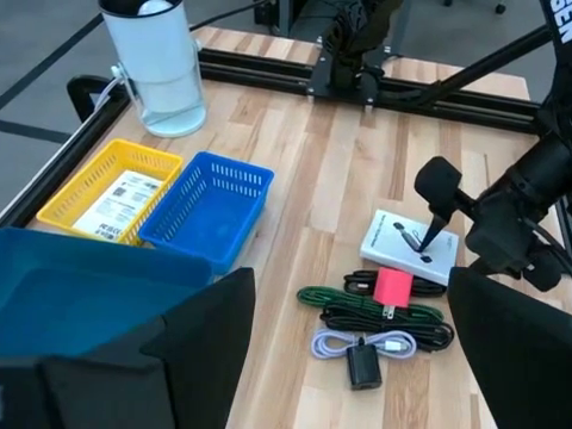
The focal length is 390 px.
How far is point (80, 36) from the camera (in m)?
2.356
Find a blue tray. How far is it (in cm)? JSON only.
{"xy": [49, 292], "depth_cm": 44.7}
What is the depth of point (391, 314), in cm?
43.6
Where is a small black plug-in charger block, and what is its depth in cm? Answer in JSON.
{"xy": [361, 353], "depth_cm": 40.0}
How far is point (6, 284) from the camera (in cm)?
43.8
